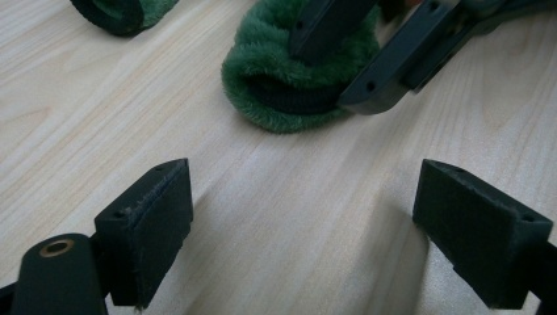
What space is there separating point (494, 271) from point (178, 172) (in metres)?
0.082

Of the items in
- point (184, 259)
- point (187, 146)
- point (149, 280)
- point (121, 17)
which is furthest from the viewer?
point (121, 17)

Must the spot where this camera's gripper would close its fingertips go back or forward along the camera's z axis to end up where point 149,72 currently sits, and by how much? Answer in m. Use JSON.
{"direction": "forward", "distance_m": 0.022}

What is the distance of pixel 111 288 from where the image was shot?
5.9 cm

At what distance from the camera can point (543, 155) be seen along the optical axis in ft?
0.378

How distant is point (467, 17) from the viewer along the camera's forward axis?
0.081m

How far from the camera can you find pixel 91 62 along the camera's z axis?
0.139m

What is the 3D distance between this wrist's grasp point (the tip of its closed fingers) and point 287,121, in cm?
2.3

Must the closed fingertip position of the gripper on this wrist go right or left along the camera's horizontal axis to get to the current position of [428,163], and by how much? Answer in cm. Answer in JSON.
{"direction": "right", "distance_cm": 3.4}

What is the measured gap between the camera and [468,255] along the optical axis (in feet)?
0.236

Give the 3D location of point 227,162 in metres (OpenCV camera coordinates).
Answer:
(-0.020, 0.002, 0.114)

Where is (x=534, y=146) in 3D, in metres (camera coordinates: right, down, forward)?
(0.106, -0.005, 0.117)

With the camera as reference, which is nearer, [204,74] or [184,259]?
[184,259]

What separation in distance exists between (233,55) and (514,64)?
0.453ft

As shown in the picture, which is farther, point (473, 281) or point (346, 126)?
point (346, 126)

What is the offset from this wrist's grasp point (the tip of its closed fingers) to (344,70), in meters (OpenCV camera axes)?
(0.017, -0.043, 0.002)

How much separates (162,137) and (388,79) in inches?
3.53

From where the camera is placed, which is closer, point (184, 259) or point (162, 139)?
point (184, 259)

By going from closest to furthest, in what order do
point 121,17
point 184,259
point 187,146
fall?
point 184,259 → point 187,146 → point 121,17

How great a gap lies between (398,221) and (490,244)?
0.038 m

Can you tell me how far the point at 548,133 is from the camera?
4.72 inches

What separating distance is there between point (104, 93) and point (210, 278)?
97 millimetres

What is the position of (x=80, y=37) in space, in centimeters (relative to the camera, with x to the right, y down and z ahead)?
(-10.3, -6.3, 14.7)

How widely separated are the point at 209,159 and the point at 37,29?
0.416 feet

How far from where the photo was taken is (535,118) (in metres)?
0.124

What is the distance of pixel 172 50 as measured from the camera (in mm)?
143

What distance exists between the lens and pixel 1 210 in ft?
0.342
